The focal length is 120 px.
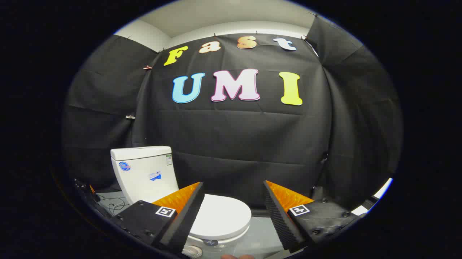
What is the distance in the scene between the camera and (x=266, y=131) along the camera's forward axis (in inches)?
30.91

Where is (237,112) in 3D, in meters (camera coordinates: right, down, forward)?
(0.015, -0.174, 0.824)

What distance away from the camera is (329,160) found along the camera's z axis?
667 mm

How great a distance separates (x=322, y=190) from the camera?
62.3 centimetres

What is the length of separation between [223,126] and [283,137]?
1.388ft

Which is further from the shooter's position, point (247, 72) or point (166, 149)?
point (247, 72)

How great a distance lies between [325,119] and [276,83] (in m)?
0.508

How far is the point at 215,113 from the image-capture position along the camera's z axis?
84.6 centimetres

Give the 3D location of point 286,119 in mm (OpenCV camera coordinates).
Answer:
(367, -117, 771)

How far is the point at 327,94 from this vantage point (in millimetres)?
726

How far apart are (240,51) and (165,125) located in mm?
1057

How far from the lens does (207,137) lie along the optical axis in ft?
2.754

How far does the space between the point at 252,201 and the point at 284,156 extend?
456 millimetres

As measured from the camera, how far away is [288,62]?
797 millimetres

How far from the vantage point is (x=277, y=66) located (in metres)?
0.809

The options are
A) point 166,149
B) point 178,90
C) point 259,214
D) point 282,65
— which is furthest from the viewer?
point 178,90

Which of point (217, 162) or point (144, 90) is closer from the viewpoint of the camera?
point (217, 162)

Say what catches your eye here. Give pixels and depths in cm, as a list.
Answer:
- white tank (144,172): 39.3 cm
